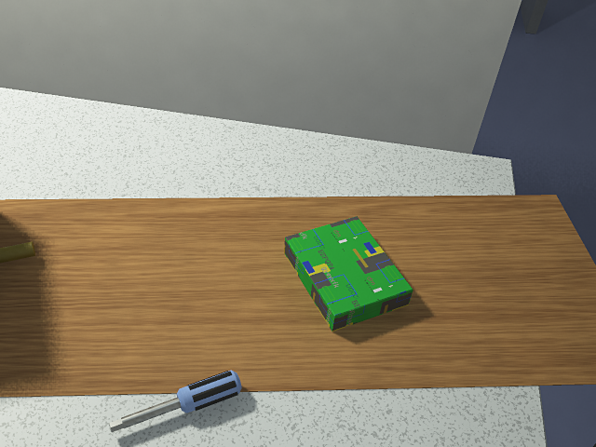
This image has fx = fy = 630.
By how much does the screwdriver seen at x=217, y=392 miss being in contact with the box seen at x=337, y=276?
4.0 inches.
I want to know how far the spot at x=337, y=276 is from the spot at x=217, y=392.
6.3 inches.
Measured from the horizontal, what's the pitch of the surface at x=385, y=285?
0°.
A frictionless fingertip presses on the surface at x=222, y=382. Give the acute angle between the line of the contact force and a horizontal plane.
82°.
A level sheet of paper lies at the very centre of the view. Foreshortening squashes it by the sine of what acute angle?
44°.
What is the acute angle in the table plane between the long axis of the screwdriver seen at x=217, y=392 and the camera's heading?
60°.
